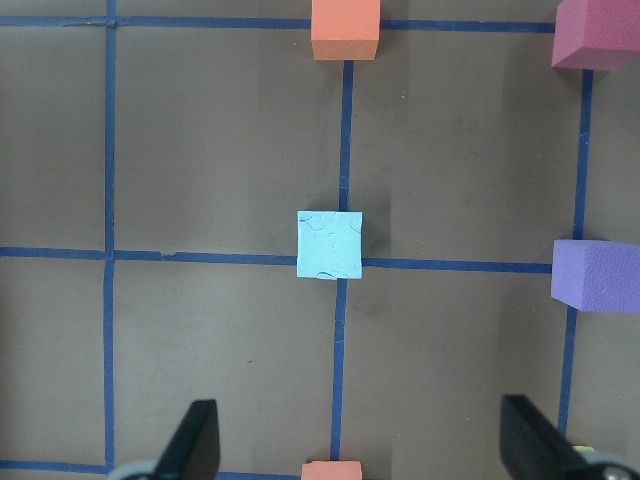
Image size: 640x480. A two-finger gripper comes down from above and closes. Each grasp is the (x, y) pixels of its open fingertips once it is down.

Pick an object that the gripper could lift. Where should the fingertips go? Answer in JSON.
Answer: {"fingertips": [[290, 242], [370, 242]]}

